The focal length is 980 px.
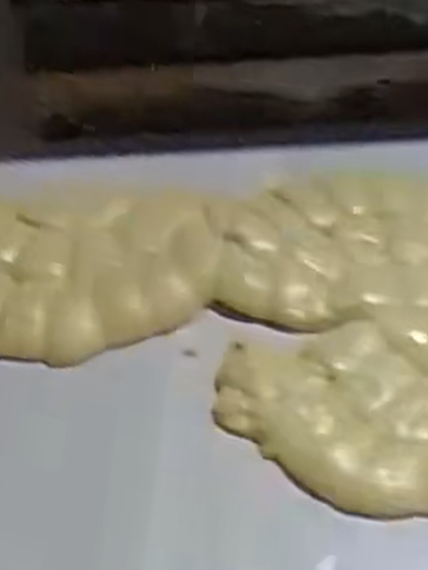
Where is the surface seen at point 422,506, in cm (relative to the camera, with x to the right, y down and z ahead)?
(11.2, 12.0, 53.2)

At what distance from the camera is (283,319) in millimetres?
624

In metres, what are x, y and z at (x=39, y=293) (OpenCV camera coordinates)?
(-0.113, 0.005, 0.631)

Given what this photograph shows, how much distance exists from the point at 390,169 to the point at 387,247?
95 millimetres

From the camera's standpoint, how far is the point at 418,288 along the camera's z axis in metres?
0.63

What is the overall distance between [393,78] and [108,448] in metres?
0.33

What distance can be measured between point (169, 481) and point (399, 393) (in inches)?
7.47

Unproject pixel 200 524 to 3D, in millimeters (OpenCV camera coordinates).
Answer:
(-9, 170, 685)

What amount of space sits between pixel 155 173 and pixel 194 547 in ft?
0.89

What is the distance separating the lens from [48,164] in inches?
28.03

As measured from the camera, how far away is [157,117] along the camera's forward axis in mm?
772

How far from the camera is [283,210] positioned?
678 millimetres

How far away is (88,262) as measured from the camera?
64.1cm

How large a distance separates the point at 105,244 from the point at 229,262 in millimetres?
82

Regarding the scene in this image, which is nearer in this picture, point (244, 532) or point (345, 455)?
point (345, 455)

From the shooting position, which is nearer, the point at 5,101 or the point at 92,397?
the point at 92,397

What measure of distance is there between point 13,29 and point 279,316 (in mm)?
322

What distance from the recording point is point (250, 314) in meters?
0.63

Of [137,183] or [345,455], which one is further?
[137,183]

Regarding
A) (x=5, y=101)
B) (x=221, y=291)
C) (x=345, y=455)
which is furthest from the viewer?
(x=5, y=101)

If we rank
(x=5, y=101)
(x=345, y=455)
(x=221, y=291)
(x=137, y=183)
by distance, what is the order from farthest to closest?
(x=5, y=101) > (x=137, y=183) > (x=221, y=291) > (x=345, y=455)

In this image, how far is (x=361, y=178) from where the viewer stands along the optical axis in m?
0.71

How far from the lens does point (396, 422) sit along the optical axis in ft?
1.85
